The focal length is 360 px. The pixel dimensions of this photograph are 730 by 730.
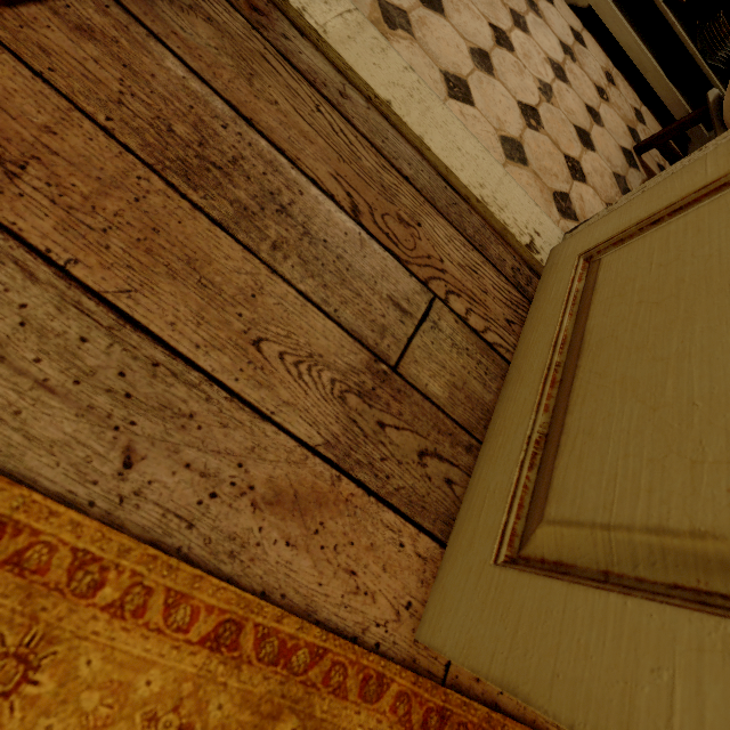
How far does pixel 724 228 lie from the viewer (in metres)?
0.64

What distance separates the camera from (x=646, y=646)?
37cm

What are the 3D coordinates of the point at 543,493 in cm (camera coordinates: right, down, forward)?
(29, 21, 59)

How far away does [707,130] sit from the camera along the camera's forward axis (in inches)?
88.2

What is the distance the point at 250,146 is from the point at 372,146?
0.33 meters

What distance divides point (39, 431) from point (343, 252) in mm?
596

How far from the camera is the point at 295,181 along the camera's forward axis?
79 centimetres

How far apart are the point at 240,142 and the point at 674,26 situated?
8.70 feet

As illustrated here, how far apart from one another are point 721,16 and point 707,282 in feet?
9.01

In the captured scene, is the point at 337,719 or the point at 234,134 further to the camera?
the point at 234,134

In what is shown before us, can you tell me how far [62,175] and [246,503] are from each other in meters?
0.59

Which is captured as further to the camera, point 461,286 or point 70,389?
point 461,286

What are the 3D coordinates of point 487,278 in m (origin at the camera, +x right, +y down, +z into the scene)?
(0.34, -0.24, 1.01)

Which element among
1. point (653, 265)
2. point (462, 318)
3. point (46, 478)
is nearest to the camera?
point (46, 478)

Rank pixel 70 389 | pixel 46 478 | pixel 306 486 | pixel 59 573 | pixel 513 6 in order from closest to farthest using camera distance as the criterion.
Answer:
pixel 59 573
pixel 46 478
pixel 70 389
pixel 306 486
pixel 513 6

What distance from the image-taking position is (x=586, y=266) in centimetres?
96

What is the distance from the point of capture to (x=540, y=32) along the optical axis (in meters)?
1.74

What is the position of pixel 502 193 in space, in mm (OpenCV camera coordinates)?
(420, -524, 1114)

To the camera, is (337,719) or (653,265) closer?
(337,719)

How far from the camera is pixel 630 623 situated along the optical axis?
0.39 m

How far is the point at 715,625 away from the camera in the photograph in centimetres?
34

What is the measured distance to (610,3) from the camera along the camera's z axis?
199 cm

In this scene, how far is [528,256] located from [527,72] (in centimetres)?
102
